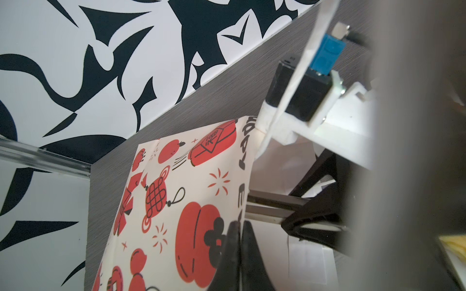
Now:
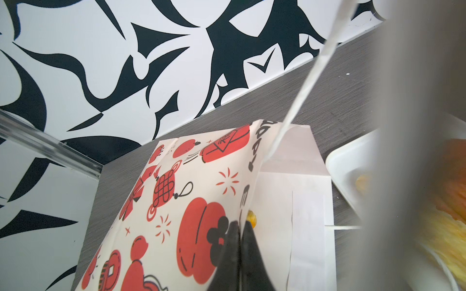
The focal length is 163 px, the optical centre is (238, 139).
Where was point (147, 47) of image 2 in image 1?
[106, 33]
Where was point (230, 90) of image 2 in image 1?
[208, 69]
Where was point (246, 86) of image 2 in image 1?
[224, 62]
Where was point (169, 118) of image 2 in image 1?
[149, 107]
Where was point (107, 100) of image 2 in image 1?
[76, 98]
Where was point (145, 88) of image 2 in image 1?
[116, 79]
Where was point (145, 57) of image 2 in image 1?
[107, 44]
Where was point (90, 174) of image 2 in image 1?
[80, 175]
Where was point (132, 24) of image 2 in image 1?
[82, 7]
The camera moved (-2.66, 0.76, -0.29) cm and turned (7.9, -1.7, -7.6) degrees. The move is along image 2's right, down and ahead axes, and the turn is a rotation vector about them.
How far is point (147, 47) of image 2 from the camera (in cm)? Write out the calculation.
In image 1: (106, 33)
Lens distortion: small, but non-square pixels can throw off triangulation
Depth by eye ≈ 36.4 cm
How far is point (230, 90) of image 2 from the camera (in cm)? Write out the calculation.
In image 1: (208, 69)
Lens distortion: small
Without the rotation = (208, 69) rotated by (-7.9, 1.7, 7.6) degrees = (222, 92)
Shift in x = 222 − 230 = -8 px, too small to triangulate
Depth by eye ≈ 49.1 cm
